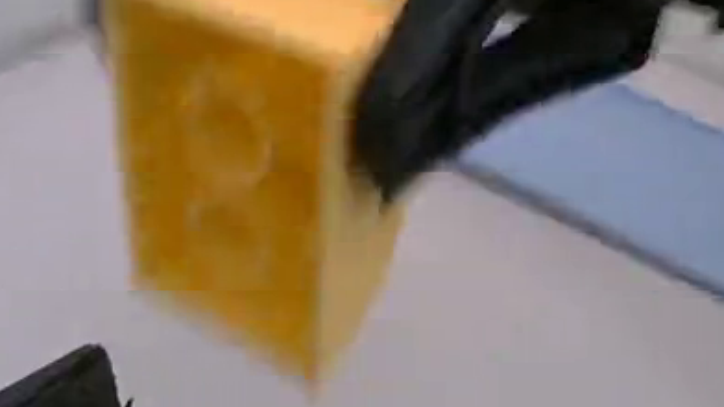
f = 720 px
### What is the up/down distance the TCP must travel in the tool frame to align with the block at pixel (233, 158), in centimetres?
Up by 3.5 centimeters

